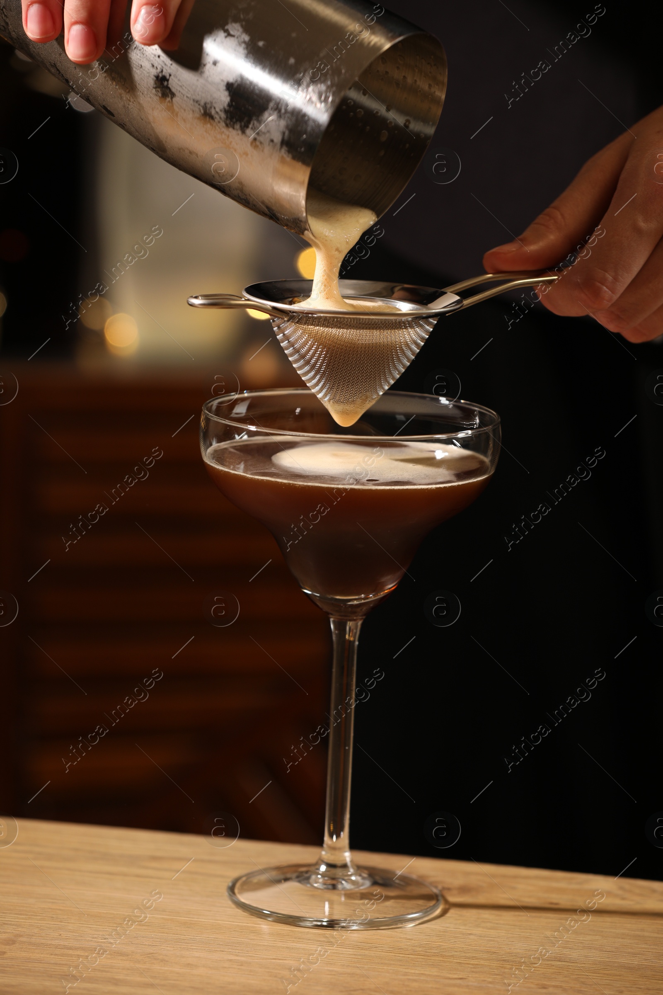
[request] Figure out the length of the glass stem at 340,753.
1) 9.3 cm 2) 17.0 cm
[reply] 1
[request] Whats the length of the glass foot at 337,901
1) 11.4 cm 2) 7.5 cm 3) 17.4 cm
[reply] 2
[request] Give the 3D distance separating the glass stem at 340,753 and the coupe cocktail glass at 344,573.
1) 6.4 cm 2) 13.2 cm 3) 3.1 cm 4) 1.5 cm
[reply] 1
